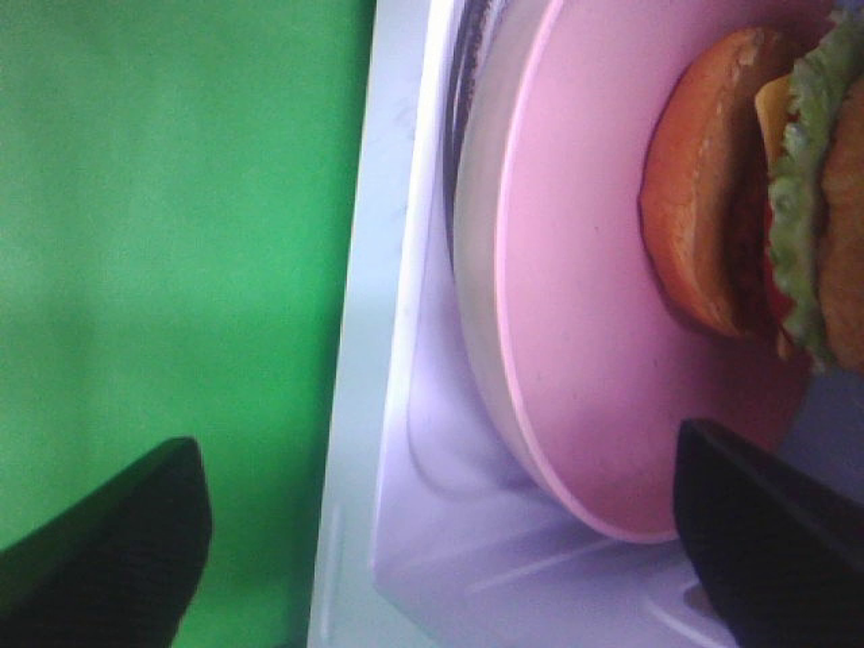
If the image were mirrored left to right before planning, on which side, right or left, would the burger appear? Left.
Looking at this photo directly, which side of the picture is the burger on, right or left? Right.
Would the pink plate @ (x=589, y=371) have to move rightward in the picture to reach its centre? No.
